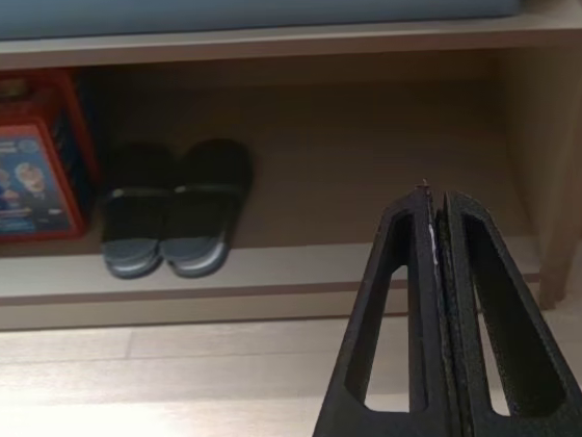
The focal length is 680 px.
[request] Which one is closer up, the spot at 317,126 or the spot at 302,373? Reply in plain English.
[reply] The spot at 302,373, by the look of it.
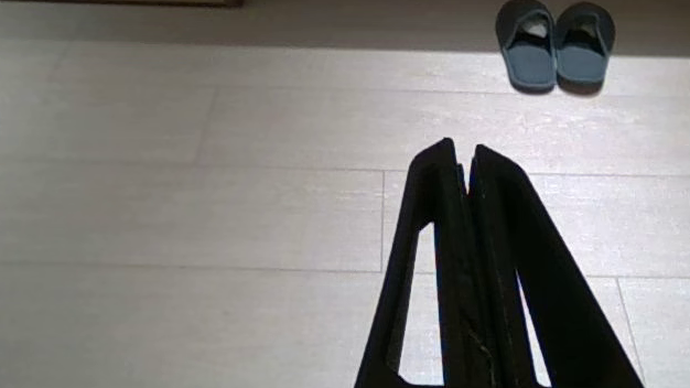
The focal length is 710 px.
[request] Which one is closer up, the spot at 164,38 or the spot at 21,218? Reply in plain English.
[reply] The spot at 21,218, by the look of it.
